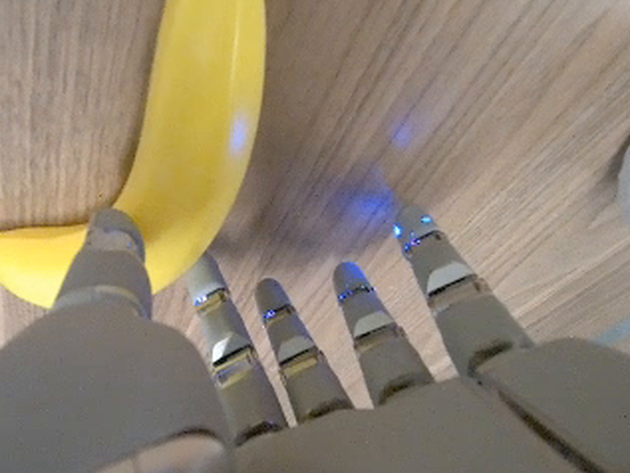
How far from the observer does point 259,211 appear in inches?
7.48

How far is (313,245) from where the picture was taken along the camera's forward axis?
210mm

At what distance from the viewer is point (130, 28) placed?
0.432 ft

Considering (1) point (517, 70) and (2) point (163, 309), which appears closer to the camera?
(1) point (517, 70)

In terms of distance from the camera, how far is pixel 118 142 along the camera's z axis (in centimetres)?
15.6

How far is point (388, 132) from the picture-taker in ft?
0.565

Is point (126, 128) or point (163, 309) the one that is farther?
point (163, 309)

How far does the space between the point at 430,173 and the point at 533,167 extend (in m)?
0.040

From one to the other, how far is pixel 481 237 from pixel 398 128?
7.8cm

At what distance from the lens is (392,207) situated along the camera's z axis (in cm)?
19.9

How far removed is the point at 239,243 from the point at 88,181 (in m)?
0.069

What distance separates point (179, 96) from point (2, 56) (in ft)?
0.204

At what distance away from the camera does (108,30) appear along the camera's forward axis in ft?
0.429

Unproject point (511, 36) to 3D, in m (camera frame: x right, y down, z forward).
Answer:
(0.057, -0.054, 0.155)

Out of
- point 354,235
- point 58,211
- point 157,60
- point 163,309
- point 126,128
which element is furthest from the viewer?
point 163,309

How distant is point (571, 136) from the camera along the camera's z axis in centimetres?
18.7

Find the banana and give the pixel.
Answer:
(189, 120)

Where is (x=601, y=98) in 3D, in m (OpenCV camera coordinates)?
(0.095, -0.041, 0.176)
